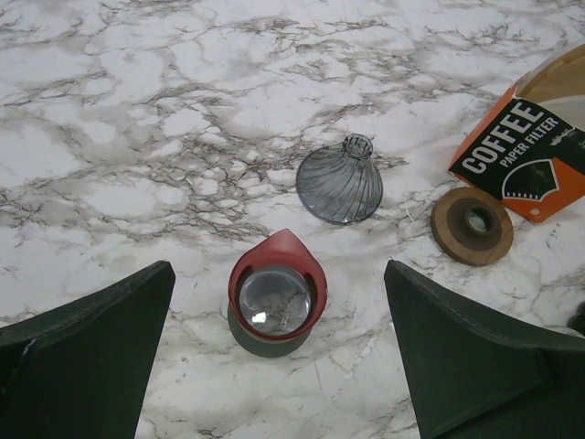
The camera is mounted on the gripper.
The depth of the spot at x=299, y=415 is 348 mm.
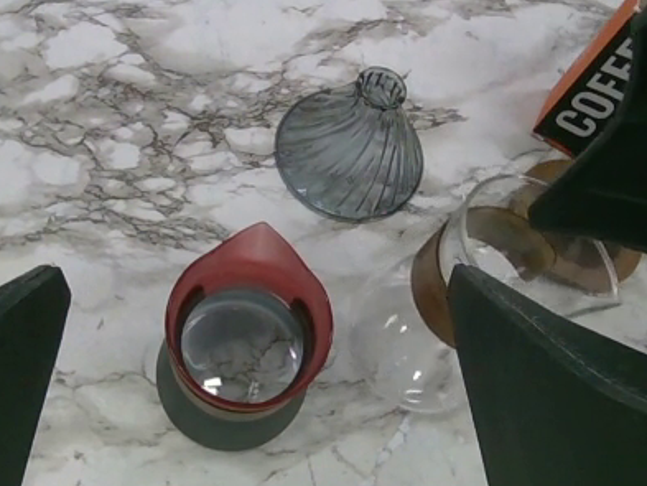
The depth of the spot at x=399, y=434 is 404 mm.
